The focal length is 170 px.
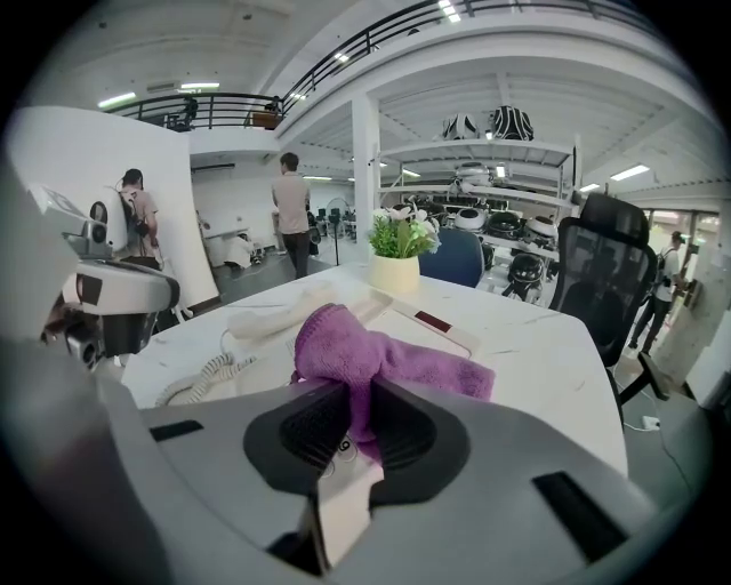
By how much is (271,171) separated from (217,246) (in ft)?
7.784

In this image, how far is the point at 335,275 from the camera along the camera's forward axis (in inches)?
20.04

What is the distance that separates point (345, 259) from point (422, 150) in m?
2.564

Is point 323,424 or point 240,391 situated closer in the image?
point 323,424

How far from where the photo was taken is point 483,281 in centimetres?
147.4

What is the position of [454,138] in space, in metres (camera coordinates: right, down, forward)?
(0.837, -1.409, 1.187)

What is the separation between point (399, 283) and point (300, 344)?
30.5 centimetres

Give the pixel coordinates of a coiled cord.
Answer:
[203,377]

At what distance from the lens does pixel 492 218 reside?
1.317m

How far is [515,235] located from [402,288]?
1566 millimetres

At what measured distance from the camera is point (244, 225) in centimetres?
372.6

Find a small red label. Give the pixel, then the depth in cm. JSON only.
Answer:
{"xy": [433, 322], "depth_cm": 16.6}

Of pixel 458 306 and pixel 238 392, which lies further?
pixel 458 306

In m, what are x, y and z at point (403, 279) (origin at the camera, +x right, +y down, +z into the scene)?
(0.089, -0.025, 0.379)

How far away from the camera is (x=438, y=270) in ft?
3.290

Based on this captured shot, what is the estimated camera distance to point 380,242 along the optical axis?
0.381 metres

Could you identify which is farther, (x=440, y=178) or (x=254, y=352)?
(x=440, y=178)

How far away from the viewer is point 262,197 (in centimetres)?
383.5

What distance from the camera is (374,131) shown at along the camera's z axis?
1.594 m
